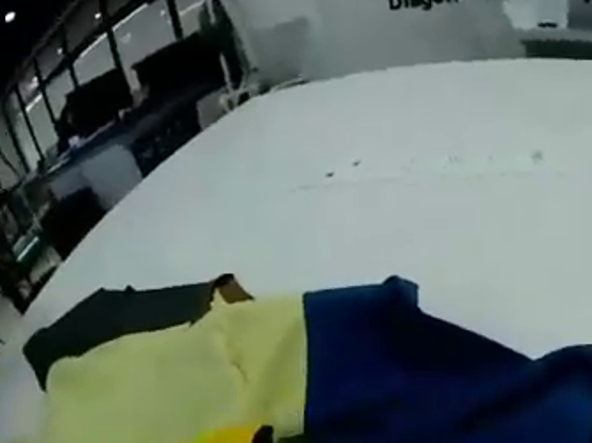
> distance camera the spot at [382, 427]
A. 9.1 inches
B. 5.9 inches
B
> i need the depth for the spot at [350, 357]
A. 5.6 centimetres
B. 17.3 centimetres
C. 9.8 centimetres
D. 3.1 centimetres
B
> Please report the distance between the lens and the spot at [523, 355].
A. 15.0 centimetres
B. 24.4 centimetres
A
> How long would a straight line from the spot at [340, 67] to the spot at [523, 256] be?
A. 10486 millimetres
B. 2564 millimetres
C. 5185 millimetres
B
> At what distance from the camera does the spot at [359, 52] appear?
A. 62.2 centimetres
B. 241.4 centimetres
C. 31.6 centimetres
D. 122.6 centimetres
B
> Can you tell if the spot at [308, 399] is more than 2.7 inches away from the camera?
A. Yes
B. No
A
